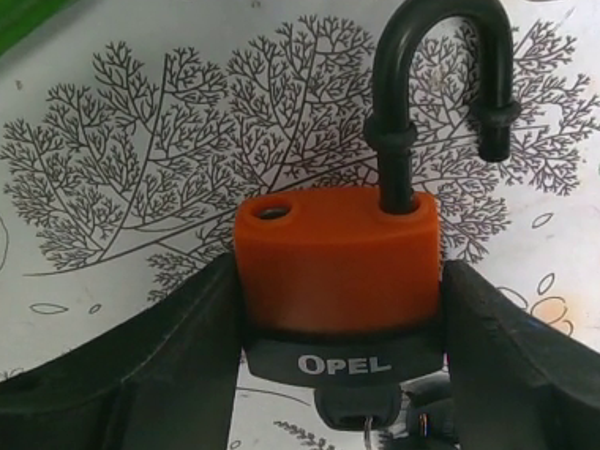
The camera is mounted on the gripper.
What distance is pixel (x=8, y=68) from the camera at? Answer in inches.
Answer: I'd estimate 5.1 in.
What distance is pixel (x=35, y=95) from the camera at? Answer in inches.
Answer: I'd estimate 5.2 in.
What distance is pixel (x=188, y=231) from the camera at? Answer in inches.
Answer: I'd estimate 5.8 in.
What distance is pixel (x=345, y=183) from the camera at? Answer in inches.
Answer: I'd estimate 5.6 in.
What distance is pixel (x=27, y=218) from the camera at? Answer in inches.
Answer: I'd estimate 5.8 in.
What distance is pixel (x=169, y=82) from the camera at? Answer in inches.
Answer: I'd estimate 5.1 in.
